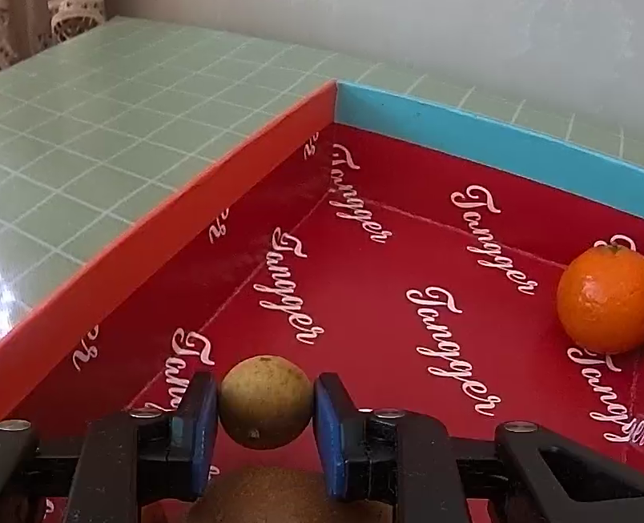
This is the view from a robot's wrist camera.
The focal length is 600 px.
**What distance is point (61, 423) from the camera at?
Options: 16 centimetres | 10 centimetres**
16 centimetres

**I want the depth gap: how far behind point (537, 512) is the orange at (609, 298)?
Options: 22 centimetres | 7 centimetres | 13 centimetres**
13 centimetres

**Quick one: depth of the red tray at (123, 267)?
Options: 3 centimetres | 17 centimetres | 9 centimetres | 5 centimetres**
17 centimetres

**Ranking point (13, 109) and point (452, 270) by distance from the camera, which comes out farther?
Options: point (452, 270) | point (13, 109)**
point (13, 109)

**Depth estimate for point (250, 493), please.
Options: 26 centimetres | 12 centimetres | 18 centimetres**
12 centimetres

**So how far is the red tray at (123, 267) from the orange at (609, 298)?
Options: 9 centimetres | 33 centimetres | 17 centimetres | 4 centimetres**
17 centimetres

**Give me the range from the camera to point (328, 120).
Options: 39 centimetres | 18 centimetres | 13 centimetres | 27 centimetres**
27 centimetres

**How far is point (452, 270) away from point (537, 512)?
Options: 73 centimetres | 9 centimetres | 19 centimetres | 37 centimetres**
19 centimetres

